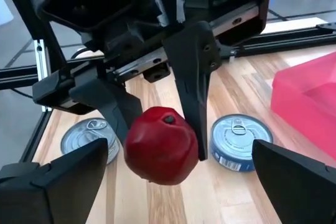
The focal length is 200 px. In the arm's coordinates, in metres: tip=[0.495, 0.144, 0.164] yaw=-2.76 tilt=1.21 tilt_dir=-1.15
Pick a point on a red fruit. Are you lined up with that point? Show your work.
Red fruit: pixel (161, 153)
Spot straight below the gripper: (181, 147)
Offset right in the picture ~ -0.010 m
Offset up in the picture ~ -0.007 m
Picture right, in the arm's axes = (cos(yaw), sin(yaw)) = (cos(-2.76), sin(-2.76)) = (-0.928, -0.372)
Picture up, in the arm's axes = (-sin(yaw), cos(yaw)) = (0.372, -0.928)
Move = offset right * picture right + offset up * picture up = -0.010 * (-0.928, -0.372) + (-0.007) * (0.372, -0.928) = (0.007, 0.010) m
Target = tip + move = (0.495, 0.144) + (0.007, 0.010) = (0.502, 0.154) m
Distance to move = sqrt(0.007**2 + 0.010**2) = 0.012 m
Lined up (within 0.02 m)? 0.012 < 0.02, so yes
